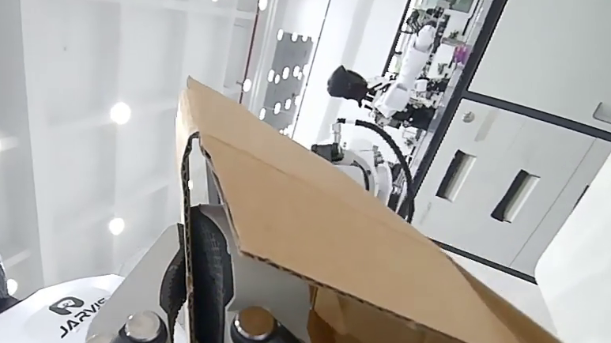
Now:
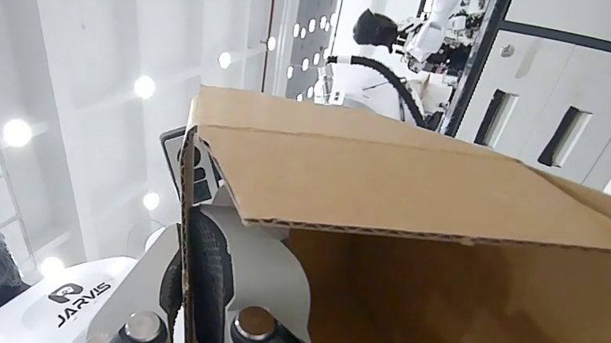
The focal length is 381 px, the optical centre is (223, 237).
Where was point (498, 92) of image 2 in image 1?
[459, 152]
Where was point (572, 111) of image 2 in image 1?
[522, 173]
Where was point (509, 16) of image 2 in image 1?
[472, 87]
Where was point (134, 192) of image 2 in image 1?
[100, 216]
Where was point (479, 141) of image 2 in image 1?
[441, 194]
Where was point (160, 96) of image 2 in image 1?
[136, 123]
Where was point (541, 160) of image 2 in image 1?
[493, 216]
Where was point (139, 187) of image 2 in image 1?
[105, 211]
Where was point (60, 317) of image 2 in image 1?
[62, 328]
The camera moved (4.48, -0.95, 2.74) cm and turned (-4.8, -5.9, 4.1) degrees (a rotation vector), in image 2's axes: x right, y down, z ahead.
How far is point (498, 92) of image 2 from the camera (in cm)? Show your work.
Match in image 1: (459, 152)
Lens distortion: too large to triangulate
Estimated depth ~ 72.9 cm
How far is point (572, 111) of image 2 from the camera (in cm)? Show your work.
Match in image 1: (522, 173)
Lens distortion: too large to triangulate
Estimated depth ~ 67.5 cm
